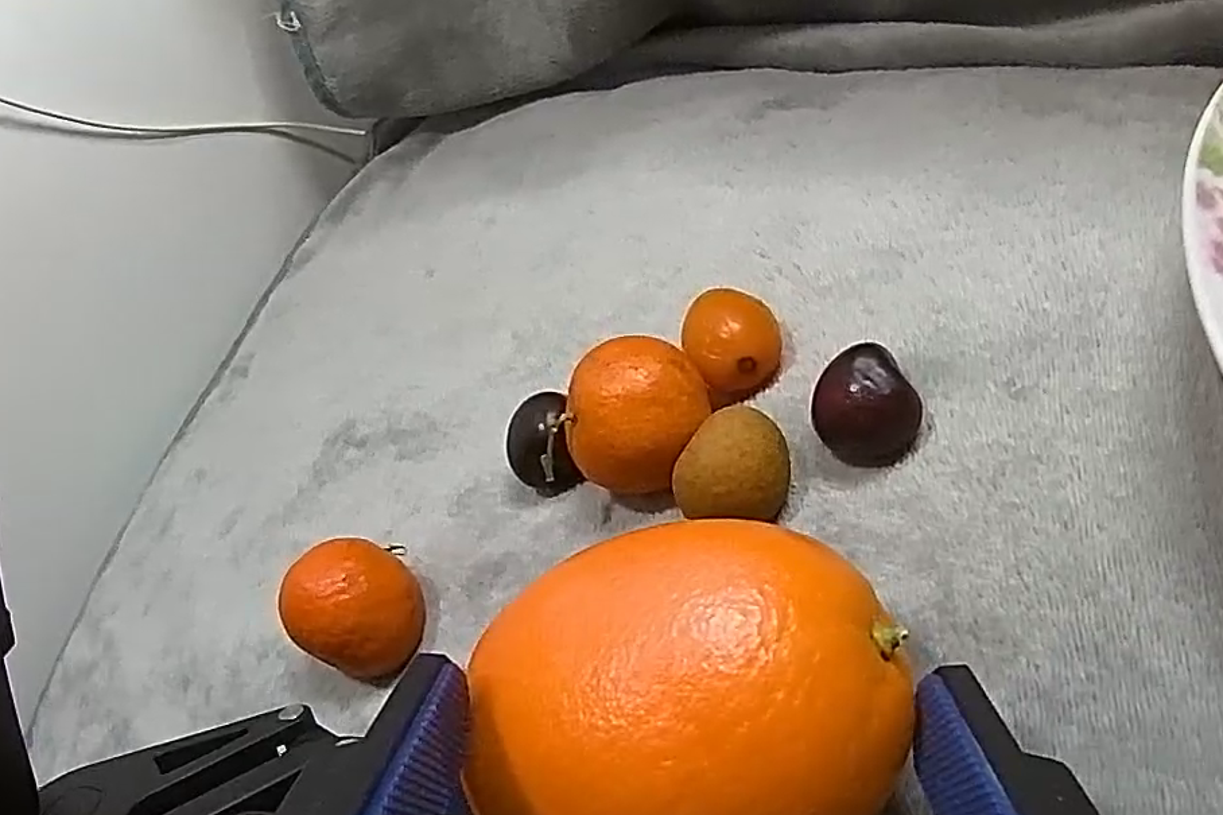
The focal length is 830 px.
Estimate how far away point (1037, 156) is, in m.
0.193
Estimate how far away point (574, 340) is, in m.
0.246
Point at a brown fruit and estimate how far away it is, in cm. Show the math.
Position in the image: (732, 472)
Endpoints: (677, 460), (789, 465)
Span in pixels = √((789 - 677)² + (465 - 460)²) = 112 px
Real span ≈ 2.3 cm
Depth = focal length × real span / span in pixels = 830 × 2.3 / 112 = 17.0 cm
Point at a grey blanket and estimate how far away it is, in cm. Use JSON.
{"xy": [1083, 532], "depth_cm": 14.1}
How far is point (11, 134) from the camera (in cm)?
28.8
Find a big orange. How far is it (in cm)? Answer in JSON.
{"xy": [694, 703], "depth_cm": 10.0}
